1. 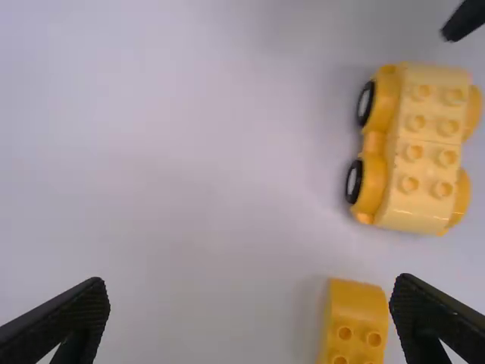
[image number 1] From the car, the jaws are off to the left as seen in the photo.
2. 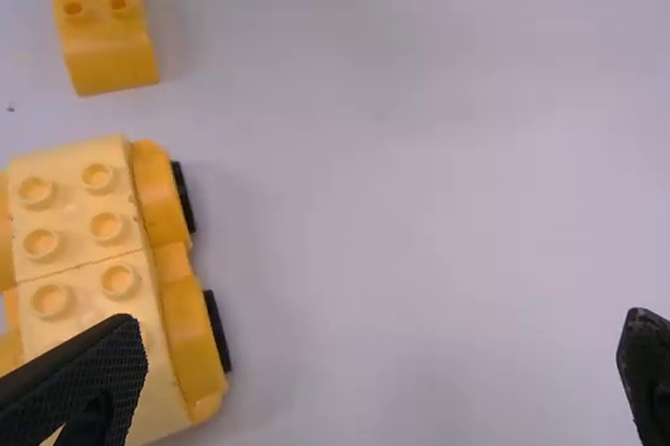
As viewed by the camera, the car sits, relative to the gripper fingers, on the left.
